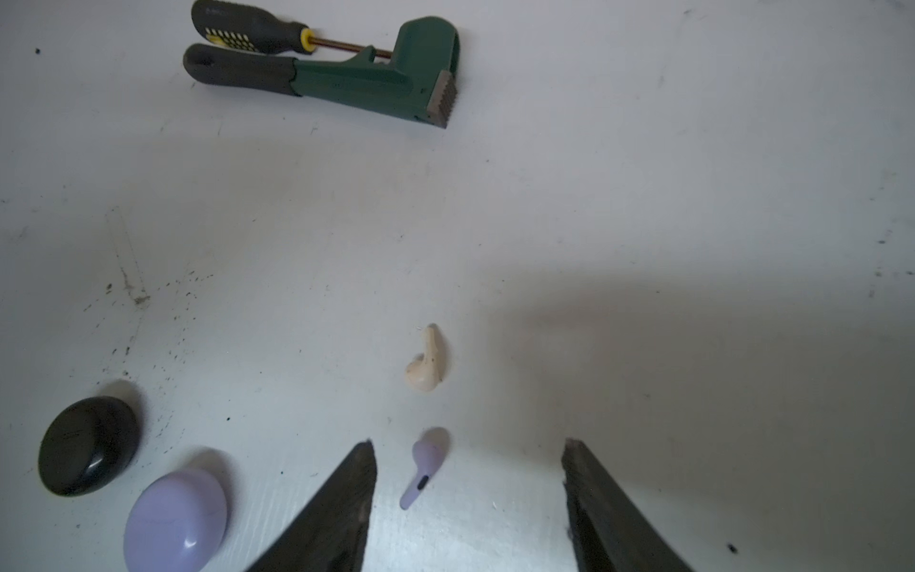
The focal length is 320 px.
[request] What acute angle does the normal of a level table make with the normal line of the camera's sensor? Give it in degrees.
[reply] 18
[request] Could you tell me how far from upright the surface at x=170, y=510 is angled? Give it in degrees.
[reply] 85
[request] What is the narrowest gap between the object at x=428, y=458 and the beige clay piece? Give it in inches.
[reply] 0.9
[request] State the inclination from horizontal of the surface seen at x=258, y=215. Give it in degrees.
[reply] 0
